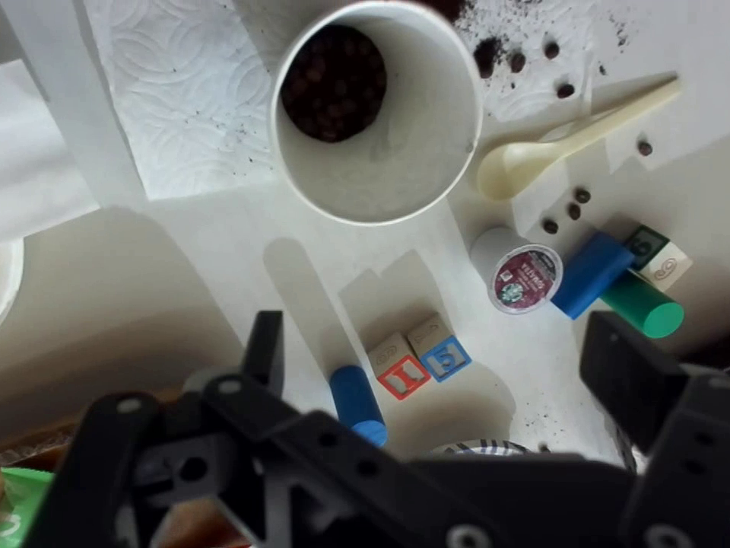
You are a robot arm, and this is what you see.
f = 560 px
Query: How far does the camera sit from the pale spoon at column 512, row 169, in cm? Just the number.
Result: 36.9
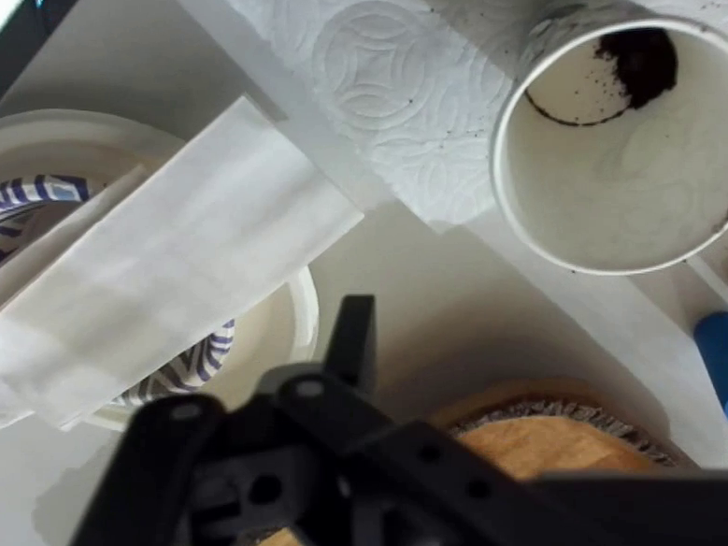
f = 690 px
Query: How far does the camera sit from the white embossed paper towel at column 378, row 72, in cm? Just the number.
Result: 31.7
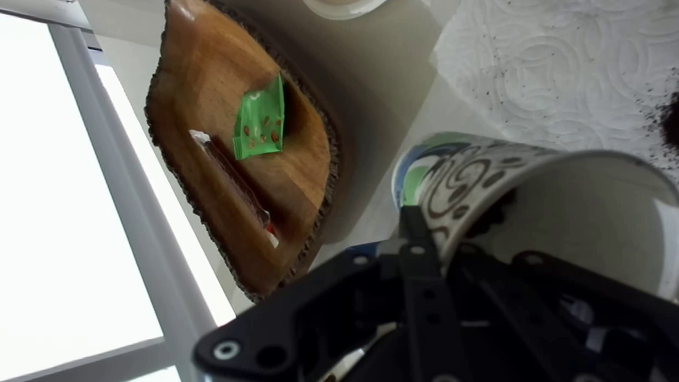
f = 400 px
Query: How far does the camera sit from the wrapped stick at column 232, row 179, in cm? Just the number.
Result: 53.4
